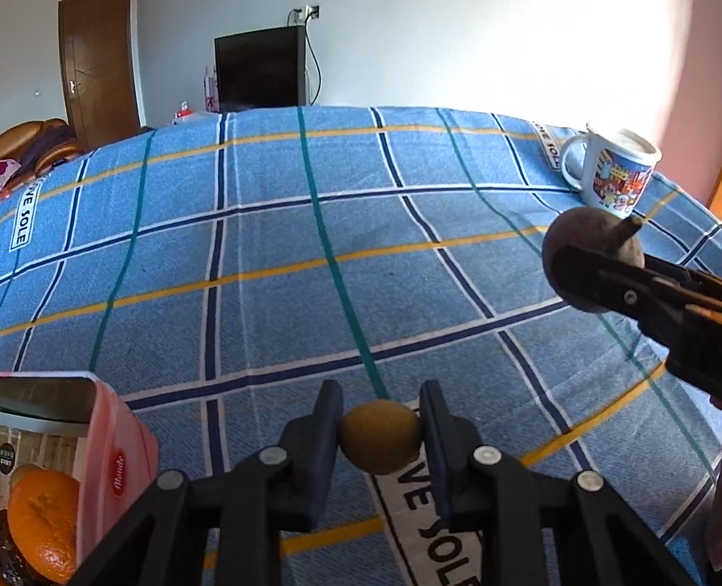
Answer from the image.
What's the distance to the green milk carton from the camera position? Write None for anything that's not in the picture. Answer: None
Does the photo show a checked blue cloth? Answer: yep
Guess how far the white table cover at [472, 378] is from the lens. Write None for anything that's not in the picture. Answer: None
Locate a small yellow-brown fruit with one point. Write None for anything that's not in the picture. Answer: [379, 443]
